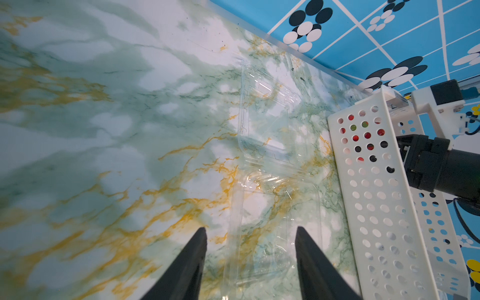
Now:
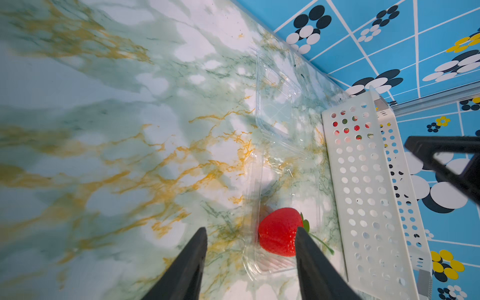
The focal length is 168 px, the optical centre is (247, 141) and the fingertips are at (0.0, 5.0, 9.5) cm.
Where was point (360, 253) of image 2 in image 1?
[377, 279]
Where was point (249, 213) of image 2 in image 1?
[236, 252]
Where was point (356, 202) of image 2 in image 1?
[371, 221]
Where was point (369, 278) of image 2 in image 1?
out of view
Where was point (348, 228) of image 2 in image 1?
[362, 249]
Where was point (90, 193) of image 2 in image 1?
[33, 266]
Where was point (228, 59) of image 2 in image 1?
[207, 77]
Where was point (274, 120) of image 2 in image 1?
[267, 138]
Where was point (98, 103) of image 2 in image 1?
[44, 159]
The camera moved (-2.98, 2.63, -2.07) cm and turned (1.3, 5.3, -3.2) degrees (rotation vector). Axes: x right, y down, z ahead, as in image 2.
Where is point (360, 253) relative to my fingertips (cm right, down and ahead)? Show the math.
In image 1: (377, 279)
Lens distortion: small
Without the rotation = (377, 279) rotated by (-1.3, -5.3, 3.2) degrees = (348, 283)
Parallax in y = 283 - 253 = 30 px
Pixels from centre = 283 - 141 = 142 px
Depth = (focal length * move down - pixels from centre * move ahead) / parallax = (168 * 2.63 - 142 * (-2.07)) / 30 = (441.84 - (-293.94)) / 30 = 735.78 / 30 = 24.5 cm
Right of the camera: about 16.4 cm
Down from the camera: about 15.4 cm
Offset = (right, down, depth) - fingertips = (16.4, 15.4, 24.5) - (0.0, 5.0, 9.5) = (16.4, 10.4, 15.0) cm
Between the fingers? no
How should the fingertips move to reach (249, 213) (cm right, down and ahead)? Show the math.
In image 1: (236, 252)
Lens distortion: small
Without the rotation = (236, 252) rotated by (-1.3, -5.3, 3.2) degrees = (213, 258)
Parallax in y = 258 - 213 = 45 px
Pixels from centre = 258 - 141 = 117 px
Depth = (focal length * move down - pixels from centre * move ahead) / parallax = (168 * 2.63 - 117 * (-2.07)) / 45 = (441.84 - (-242.19)) / 45 = 684.03 / 45 = 15.2 cm
Right of the camera: about 0.1 cm
Down from the camera: about 6.1 cm
Offset = (right, down, depth) - fingertips = (0.1, 6.1, 15.2) - (0.0, 5.0, 9.5) = (0.1, 1.1, 5.7) cm
Between the fingers? no
